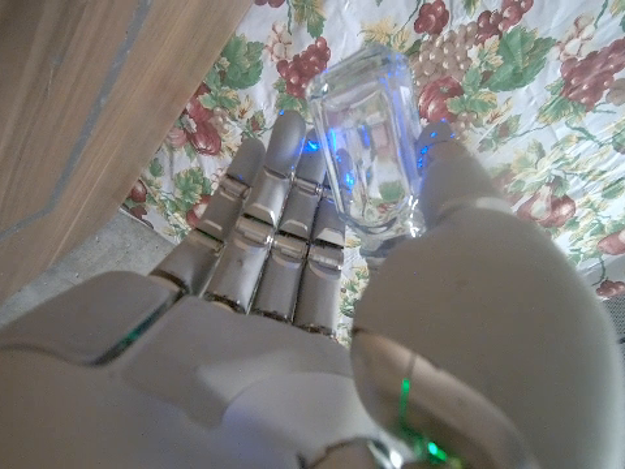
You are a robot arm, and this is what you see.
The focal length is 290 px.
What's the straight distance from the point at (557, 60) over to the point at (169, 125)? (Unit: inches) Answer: 24.3 in
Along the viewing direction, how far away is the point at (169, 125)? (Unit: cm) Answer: 52.7 cm
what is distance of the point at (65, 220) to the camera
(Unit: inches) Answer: 16.6 in
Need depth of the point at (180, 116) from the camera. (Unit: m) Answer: 0.540 m
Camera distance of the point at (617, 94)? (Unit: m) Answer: 0.437 m
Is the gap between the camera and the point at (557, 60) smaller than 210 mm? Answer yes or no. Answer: no
